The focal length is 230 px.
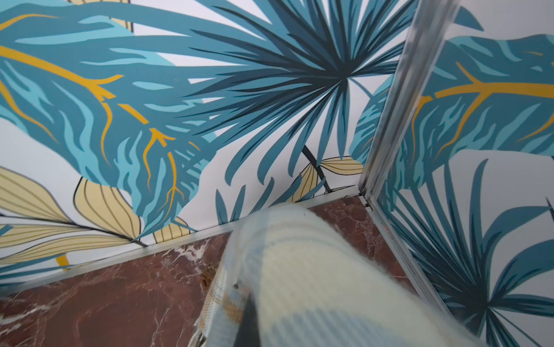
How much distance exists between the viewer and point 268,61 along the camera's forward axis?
12.49 inches

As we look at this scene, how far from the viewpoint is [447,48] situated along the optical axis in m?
0.33

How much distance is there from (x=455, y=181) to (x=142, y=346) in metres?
0.56

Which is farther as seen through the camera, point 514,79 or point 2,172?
point 2,172

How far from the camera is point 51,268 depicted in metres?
0.47

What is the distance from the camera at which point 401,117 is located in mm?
427

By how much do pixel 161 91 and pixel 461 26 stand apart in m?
0.40

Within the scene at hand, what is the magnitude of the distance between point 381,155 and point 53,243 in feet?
2.16

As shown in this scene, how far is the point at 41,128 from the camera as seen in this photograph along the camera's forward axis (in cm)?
28.3

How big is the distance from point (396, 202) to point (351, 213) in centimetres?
10.2

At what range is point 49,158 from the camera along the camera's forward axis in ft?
1.02

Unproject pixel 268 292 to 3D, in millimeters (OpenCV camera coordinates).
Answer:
(-4, 39, 85)

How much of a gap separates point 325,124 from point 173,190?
11.87 inches

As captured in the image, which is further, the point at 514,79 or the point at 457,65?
the point at 457,65

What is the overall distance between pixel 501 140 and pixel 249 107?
0.32m

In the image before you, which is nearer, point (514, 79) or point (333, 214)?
point (514, 79)

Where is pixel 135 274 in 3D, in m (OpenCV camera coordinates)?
(-0.281, 0.186, 0.457)

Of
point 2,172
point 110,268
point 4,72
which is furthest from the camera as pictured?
point 110,268

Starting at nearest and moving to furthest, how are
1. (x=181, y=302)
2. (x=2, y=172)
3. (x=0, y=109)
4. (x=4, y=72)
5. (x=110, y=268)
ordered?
(x=4, y=72), (x=0, y=109), (x=2, y=172), (x=181, y=302), (x=110, y=268)

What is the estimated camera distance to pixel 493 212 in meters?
0.33

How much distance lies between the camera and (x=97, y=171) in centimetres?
35.0

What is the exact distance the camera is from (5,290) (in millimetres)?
440

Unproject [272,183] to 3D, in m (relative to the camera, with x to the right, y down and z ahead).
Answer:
(-0.010, 0.018, 0.497)
